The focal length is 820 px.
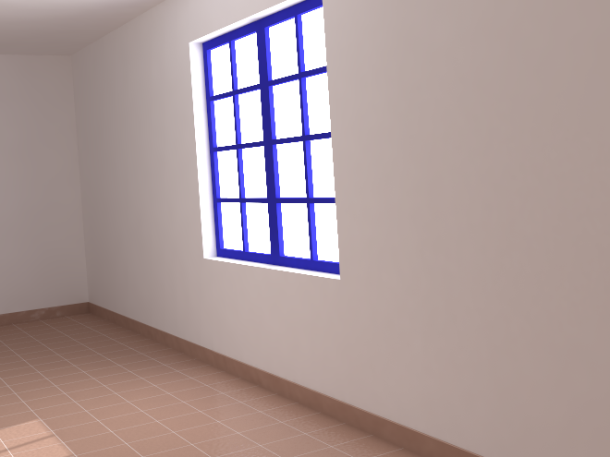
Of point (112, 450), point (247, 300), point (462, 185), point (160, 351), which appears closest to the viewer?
point (462, 185)

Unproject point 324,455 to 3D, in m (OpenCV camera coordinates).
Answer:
(0.09, 0.99, 3.65)

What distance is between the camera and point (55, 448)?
4.05 meters

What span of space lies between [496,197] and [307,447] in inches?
59.9

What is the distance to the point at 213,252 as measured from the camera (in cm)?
553

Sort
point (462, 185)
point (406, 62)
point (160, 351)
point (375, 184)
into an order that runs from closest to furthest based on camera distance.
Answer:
point (462, 185)
point (406, 62)
point (375, 184)
point (160, 351)

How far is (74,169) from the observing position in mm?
8036

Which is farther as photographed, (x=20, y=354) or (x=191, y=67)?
(x=20, y=354)

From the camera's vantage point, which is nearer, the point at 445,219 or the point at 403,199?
the point at 445,219

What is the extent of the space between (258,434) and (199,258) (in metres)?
1.82

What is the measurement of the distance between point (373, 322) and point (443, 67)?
125cm

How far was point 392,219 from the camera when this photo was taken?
3583 mm

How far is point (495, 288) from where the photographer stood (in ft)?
10.00

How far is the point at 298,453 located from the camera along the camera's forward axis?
3.70m

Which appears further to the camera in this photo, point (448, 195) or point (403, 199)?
point (403, 199)

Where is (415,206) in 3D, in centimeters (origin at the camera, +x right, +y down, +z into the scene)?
(46, -9, 343)

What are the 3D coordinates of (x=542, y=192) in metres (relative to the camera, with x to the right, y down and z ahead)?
(0.82, -0.12, 2.79)

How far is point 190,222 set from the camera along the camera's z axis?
5650 millimetres

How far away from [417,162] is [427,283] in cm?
51

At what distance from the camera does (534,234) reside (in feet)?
9.33

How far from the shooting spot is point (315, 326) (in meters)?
4.27

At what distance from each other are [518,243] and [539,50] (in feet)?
2.25

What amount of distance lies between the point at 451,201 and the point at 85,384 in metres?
3.02
